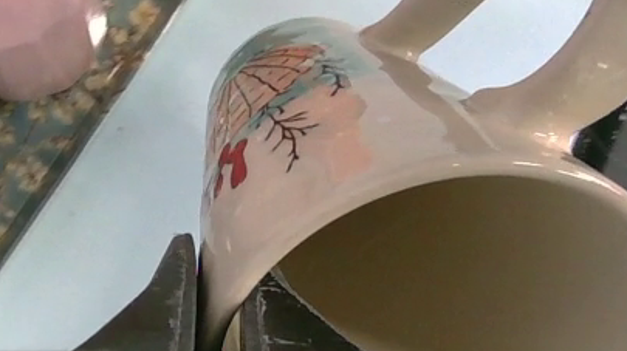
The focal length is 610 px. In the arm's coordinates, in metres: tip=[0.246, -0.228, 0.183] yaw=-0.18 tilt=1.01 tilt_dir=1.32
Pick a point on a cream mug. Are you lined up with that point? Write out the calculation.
Cream mug: at (420, 177)
Spot straight below the gripper: (223, 249)
Gap right in the image ≈ 0.025 m
Gap up in the image ≈ 0.010 m
Image right, in the arm's axes = (cos(yaw), sin(yaw)) = (cos(-0.18), sin(-0.18)) = (0.984, -0.179)
Image up, in the arm's axes = (-sin(yaw), cos(yaw)) = (0.179, 0.984)
Move = gap right × image right + gap up × image up = 0.025 × (0.984, -0.179) + 0.010 × (0.179, 0.984) = (0.026, 0.005) m
Target = tip + move = (0.246, -0.228) + (0.026, 0.005) = (0.272, -0.223) m
Distance to move = √(0.026² + 0.005²) = 0.026 m
Lined up (within 0.02 m)? 0.026 ≥ 0.02, so no
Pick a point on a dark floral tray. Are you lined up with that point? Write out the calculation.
Dark floral tray: at (28, 143)
Spot straight below the gripper: (223, 249)
Gap right in the image ≈ -0.085 m
Gap up in the image ≈ 0.057 m
Image right, in the arm's axes = (cos(yaw), sin(yaw)) = (cos(-0.18), sin(-0.18)) = (0.984, -0.179)
Image up, in the arm's axes = (-sin(yaw), cos(yaw)) = (0.179, 0.984)
Move = gap right × image right + gap up × image up = -0.085 × (0.984, -0.179) + 0.057 × (0.179, 0.984) = (-0.073, 0.071) m
Target = tip + move = (0.246, -0.228) + (-0.073, 0.071) = (0.173, -0.157) m
Distance to move = √((-0.073)² + 0.071²) = 0.102 m
Lined up (within 0.02 m)? 0.102 ≥ 0.02, so no
